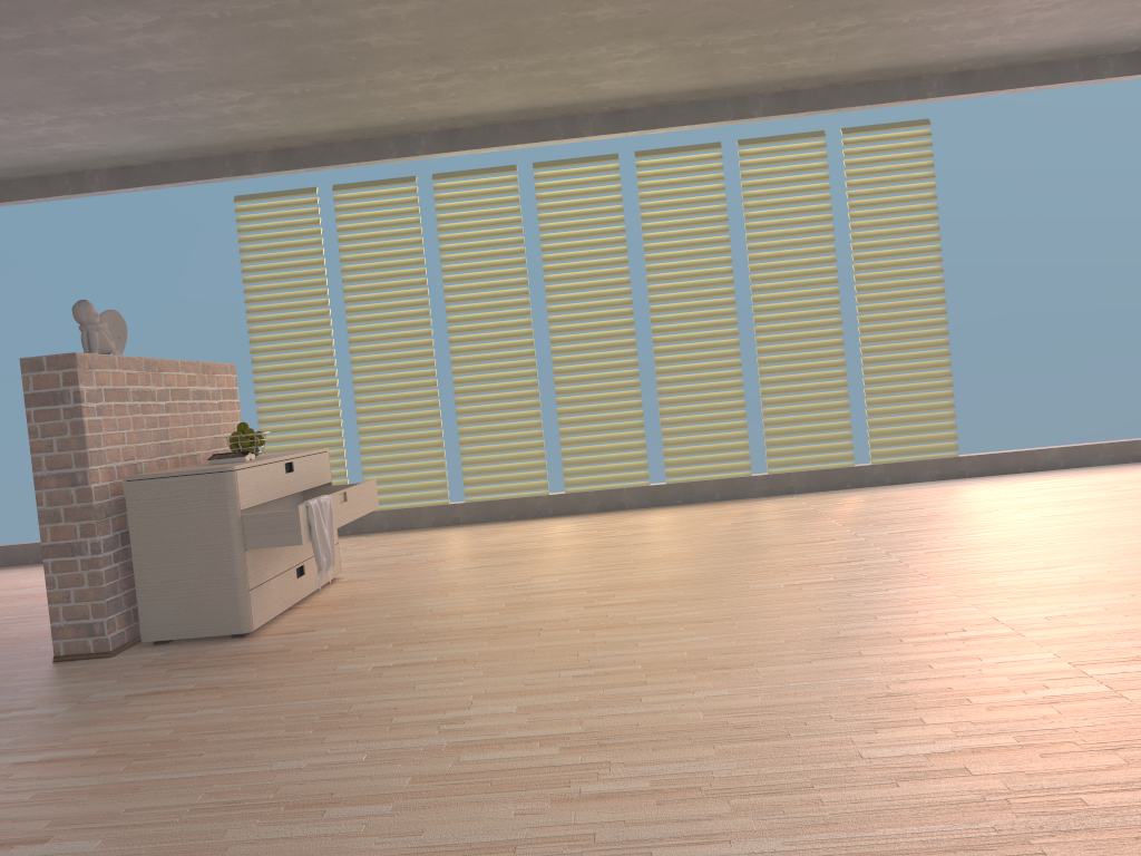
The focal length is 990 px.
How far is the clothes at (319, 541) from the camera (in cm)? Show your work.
Edges: (316, 497), (328, 582)
True span ≈ 32.6 cm
Span in pixels = √((328 - 316)² + (582 - 497)²) = 86 px
Depth = focal length × true span / span in pixels = 990 × 32.6 / 86 = 375.3 cm
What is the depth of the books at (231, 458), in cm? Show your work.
Edges: (207, 459), (256, 456)
True span ≈ 19.3 cm
Span in pixels = √((256 - 207)² + (459 - 456)²) = 49 px
Depth = focal length × true span / span in pixels = 990 × 19.3 / 49 = 389.9 cm
